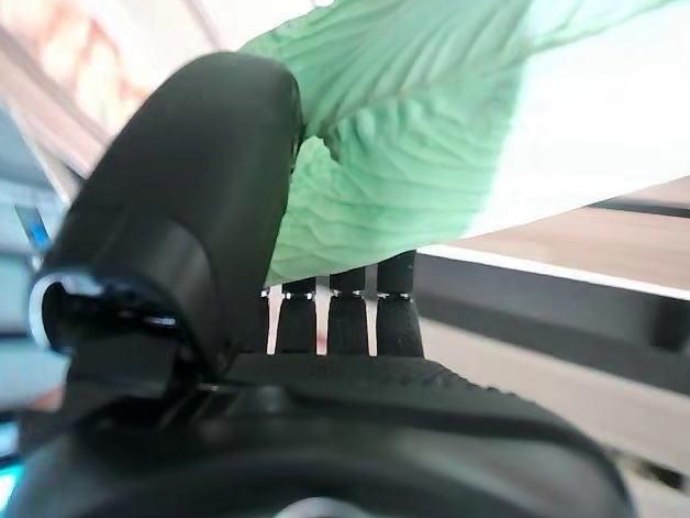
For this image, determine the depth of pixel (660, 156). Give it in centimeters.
Its depth is about 8.9 cm.
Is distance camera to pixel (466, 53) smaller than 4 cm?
No.
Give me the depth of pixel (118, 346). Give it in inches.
I'd estimate 1.8 in.
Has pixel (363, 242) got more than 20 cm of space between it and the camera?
No.
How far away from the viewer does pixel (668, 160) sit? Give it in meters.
Its depth is about 0.090 m.
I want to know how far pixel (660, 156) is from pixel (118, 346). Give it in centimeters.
Around 12.6 cm.
